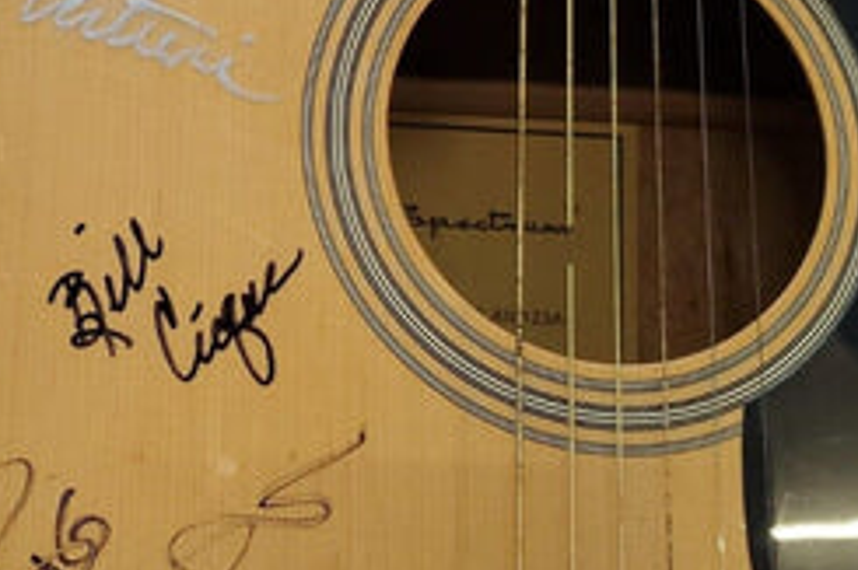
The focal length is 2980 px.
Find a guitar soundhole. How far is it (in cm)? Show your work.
Location: (607, 155)
Opposite edges: (400, 54), (807, 250)
Size in the image = sqrt((807 - 400)^2 + (250 - 54)^2) = 452 px
Real size: about 11.1 cm
Distance from the camera = focal length * real size / size in the image = 2980 * 11.1 / 452 = 73.2 cm
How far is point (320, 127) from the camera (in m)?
0.644
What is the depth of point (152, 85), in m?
0.638
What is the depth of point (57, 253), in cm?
62.3
